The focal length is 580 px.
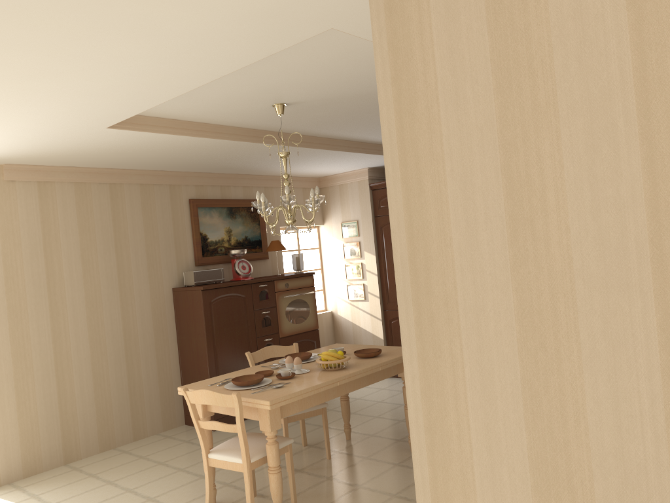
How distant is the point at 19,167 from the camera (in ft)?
15.4

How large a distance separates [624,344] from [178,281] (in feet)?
16.4

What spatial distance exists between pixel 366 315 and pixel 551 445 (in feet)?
18.5

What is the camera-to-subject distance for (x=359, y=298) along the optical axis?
7.08 meters

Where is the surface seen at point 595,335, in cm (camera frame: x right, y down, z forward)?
(60, 19, 133)

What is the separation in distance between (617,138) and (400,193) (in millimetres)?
591

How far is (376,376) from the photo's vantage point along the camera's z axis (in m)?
4.08

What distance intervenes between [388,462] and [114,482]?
205 cm

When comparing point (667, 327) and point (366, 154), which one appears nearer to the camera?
point (667, 327)

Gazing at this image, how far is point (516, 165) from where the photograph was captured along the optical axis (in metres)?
1.43

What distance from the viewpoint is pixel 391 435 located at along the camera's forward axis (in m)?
4.80

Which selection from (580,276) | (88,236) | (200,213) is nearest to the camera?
(580,276)

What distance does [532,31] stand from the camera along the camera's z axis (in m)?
1.38

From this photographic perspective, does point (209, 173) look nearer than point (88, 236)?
No

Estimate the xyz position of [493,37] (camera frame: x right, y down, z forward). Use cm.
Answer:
(39, -54, 145)

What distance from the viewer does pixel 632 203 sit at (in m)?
1.26

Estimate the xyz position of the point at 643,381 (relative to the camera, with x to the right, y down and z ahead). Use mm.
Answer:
(676, 284, 1271)

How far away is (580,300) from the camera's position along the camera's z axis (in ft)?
4.42

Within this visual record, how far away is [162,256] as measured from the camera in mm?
5647

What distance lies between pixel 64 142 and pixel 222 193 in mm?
2283

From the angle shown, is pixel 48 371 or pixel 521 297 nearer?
pixel 521 297

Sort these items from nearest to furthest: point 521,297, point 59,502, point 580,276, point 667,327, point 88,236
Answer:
point 667,327, point 580,276, point 521,297, point 59,502, point 88,236

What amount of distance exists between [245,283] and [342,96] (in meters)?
2.45
